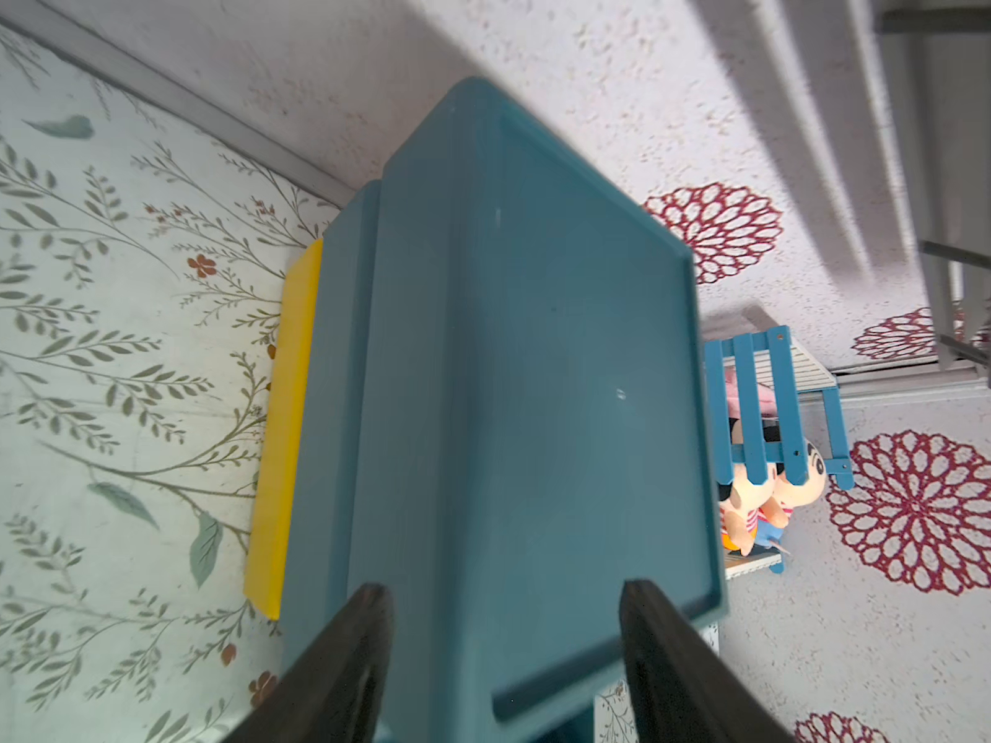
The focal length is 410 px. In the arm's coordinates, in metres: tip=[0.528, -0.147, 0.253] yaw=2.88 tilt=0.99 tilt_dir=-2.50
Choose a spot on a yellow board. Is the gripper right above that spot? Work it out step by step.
Yellow board: at (292, 357)
Where the gripper would land: (448, 582)
Error right in the picture ~ -0.005 m
Error up in the picture ~ 0.093 m
Picture right, in the arm's axes = (cos(yaw), sin(yaw)) = (cos(2.88), sin(2.88)) = (-0.966, 0.259)
Picture up, in the arm's axes = (-sin(yaw), cos(yaw)) = (-0.259, -0.966)
Move = error right * picture right + error up * picture up = -0.005 * (-0.966, 0.259) + 0.093 * (-0.259, -0.966) = (-0.019, -0.091) m
Goal = tip + move = (0.528, -0.147) + (-0.019, -0.091) = (0.509, -0.238) m
Length of the move = sqrt((-0.019)**2 + (-0.091)**2) = 0.093 m
Lined up (within 0.02 m)? 0.093 >= 0.02, so no
